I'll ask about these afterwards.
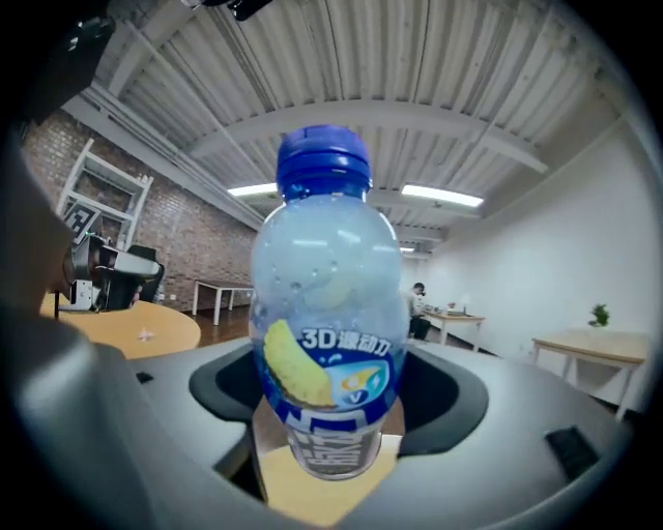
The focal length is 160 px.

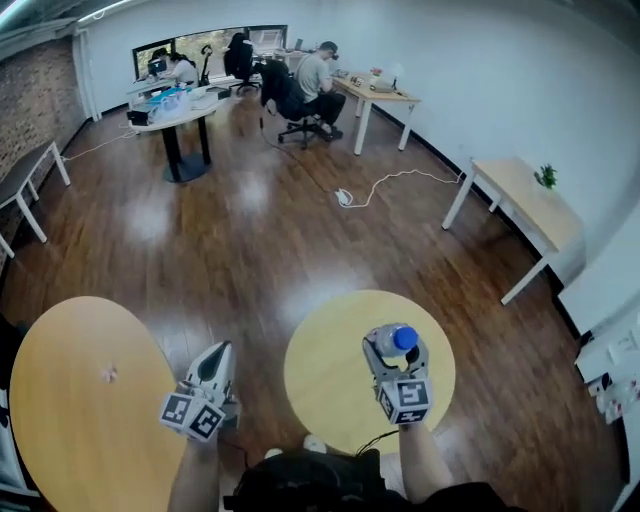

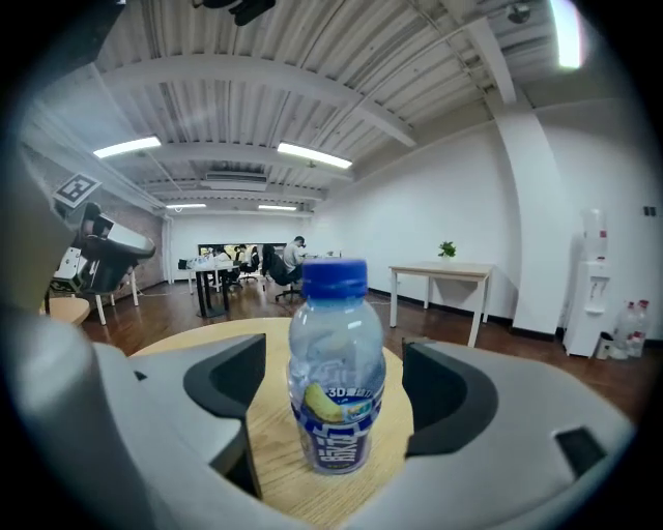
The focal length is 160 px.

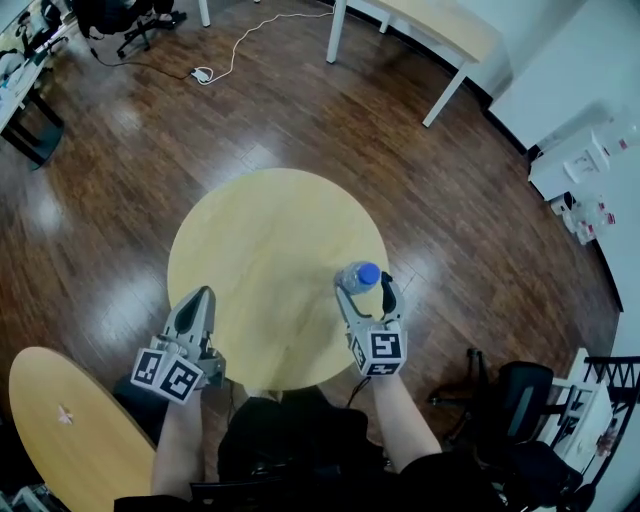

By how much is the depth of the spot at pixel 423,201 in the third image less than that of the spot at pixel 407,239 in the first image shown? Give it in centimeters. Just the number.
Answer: 235
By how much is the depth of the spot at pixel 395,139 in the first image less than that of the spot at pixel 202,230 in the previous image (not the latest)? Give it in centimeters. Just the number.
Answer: 234
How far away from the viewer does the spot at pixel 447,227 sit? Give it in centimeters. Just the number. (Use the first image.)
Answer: 342
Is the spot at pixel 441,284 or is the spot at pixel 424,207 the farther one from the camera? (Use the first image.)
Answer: spot at pixel 441,284
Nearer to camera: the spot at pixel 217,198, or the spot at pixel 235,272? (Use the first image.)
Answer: spot at pixel 217,198
